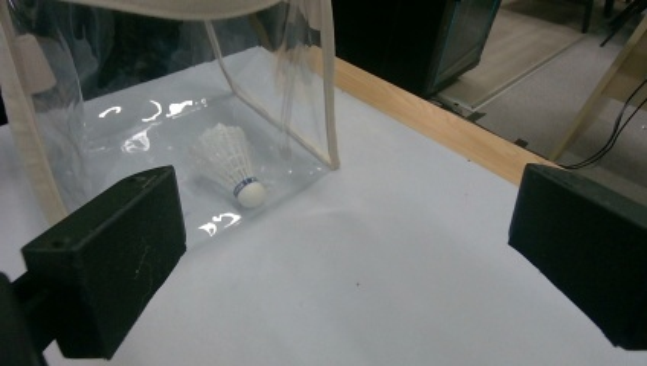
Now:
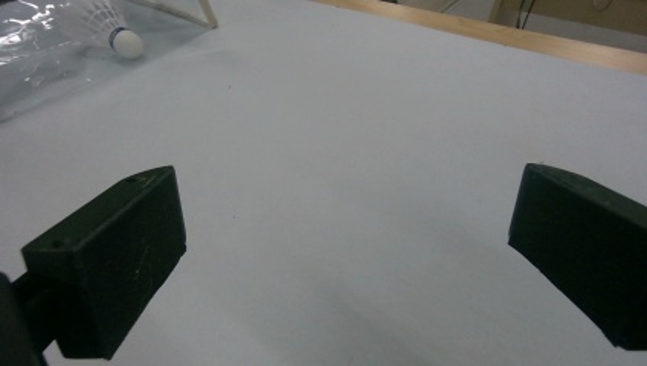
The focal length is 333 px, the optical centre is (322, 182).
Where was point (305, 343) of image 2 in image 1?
out of view
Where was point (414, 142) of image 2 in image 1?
out of view
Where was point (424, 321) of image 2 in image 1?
out of view
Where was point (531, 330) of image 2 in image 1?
out of view
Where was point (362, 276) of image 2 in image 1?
out of view
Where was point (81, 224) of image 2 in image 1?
on the gripper
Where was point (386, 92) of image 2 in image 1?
[542, 341]
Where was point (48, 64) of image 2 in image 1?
hidden
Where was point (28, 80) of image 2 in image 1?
hidden
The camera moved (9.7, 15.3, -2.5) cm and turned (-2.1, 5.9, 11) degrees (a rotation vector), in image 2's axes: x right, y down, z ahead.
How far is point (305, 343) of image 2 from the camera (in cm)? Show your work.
Match in image 1: out of view, so can't triangulate
Estimated depth ≈ 15.0 cm
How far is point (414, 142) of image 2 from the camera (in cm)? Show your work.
Match in image 1: out of view, so can't triangulate
Estimated depth ≈ 24.0 cm
